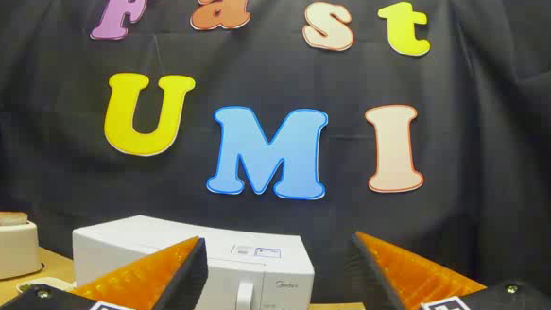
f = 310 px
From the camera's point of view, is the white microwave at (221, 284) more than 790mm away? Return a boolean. False
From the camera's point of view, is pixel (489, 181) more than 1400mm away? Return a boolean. False
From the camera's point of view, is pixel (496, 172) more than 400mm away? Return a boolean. True
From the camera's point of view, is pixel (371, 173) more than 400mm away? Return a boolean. True
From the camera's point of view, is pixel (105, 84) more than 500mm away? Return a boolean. True
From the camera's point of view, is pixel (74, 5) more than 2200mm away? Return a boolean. False
